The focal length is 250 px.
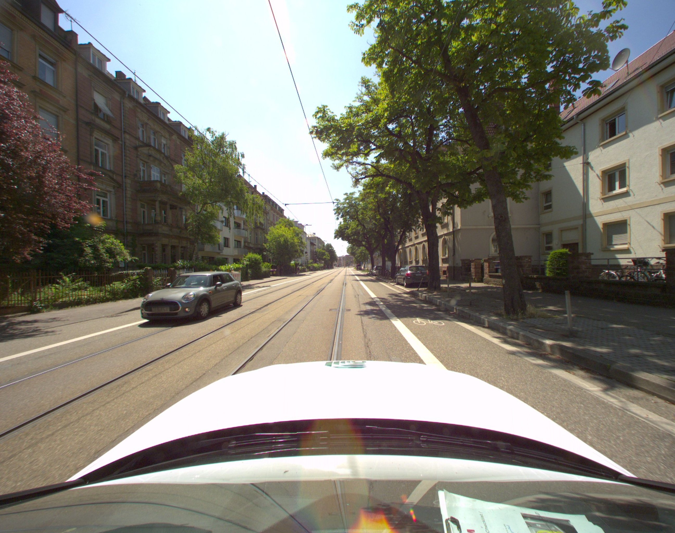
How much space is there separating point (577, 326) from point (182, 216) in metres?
31.2

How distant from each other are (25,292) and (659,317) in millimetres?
18530

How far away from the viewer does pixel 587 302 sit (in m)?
7.89

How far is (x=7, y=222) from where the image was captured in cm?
724

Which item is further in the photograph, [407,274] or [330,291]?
[407,274]

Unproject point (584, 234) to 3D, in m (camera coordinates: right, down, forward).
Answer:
(14.94, -1.85, 15.56)

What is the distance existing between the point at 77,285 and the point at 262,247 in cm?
3569

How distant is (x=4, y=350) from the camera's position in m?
5.20

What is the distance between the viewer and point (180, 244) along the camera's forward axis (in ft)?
77.0

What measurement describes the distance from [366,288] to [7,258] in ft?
48.3

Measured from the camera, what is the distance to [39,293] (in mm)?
11013

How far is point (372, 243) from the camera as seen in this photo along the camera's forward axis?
4469cm

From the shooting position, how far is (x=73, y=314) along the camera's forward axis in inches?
365

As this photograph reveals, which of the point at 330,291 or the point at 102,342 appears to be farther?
the point at 330,291

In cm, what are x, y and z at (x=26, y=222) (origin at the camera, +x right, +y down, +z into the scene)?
(-952, -126, 763)

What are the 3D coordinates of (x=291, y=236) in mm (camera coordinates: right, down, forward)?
(-9574, -5261, 47228)

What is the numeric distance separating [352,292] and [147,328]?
924cm

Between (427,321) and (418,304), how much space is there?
2968mm

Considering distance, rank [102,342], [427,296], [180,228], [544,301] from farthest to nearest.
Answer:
[180,228] > [427,296] > [544,301] > [102,342]

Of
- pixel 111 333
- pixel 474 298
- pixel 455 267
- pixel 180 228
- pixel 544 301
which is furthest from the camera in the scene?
pixel 180 228

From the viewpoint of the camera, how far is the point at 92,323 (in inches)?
311

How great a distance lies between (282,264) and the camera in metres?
46.8

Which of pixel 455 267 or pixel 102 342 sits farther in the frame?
pixel 455 267
